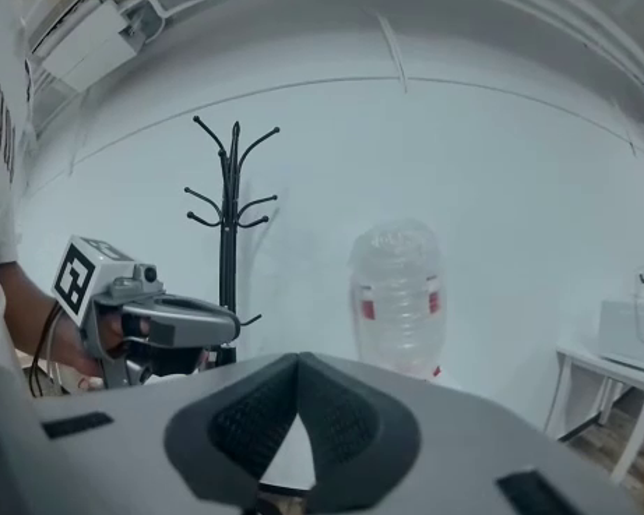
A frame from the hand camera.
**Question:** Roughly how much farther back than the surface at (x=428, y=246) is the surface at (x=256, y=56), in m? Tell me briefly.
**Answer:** It's 0.385 m deeper.

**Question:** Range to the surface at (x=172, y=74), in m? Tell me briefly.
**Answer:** I'd say 0.971 m.

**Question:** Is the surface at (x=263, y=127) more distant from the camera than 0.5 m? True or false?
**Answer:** True

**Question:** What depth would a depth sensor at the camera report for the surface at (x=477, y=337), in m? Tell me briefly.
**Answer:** Its depth is about 0.787 m.

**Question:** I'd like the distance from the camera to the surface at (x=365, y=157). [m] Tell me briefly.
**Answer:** That's 0.851 m.

